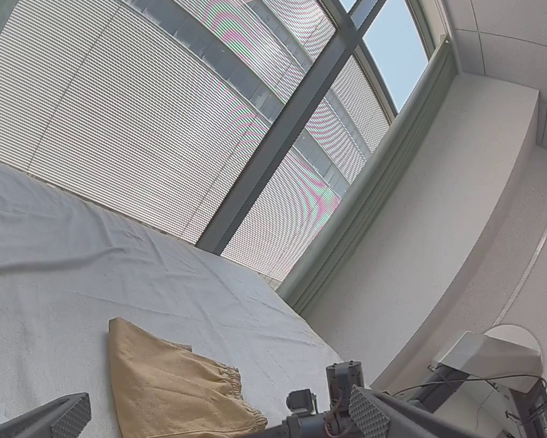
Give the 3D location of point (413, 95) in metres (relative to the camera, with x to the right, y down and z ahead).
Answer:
(1.155, -1.008, 2.138)

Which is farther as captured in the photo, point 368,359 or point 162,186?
point 368,359

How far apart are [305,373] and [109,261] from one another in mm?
692

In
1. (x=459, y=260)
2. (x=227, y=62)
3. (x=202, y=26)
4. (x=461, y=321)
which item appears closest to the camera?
(x=202, y=26)

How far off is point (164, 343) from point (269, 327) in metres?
0.589

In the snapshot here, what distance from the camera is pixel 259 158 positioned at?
5.261ft

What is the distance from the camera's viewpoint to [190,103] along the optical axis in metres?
1.250

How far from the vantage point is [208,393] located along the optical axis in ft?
1.255

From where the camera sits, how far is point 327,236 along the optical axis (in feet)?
6.611

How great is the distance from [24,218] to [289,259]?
171.4 centimetres

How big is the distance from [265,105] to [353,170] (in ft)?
3.043

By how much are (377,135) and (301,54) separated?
3.235ft

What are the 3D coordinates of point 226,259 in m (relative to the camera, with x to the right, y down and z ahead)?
(-0.269, 0.233, 1.575)

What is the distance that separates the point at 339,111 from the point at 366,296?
1.340 meters

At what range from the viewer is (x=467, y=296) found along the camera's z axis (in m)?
2.180

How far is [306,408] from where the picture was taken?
0.359 metres

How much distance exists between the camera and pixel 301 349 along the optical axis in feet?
3.309

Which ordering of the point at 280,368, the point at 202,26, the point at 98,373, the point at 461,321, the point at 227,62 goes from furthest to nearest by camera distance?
1. the point at 461,321
2. the point at 227,62
3. the point at 202,26
4. the point at 280,368
5. the point at 98,373

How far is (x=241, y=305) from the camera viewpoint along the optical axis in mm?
1026

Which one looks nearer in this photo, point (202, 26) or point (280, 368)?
point (280, 368)

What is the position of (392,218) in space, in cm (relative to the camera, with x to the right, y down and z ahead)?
(96.8, -1.9, 224.0)

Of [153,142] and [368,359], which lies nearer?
[153,142]

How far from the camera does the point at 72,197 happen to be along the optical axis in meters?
0.900
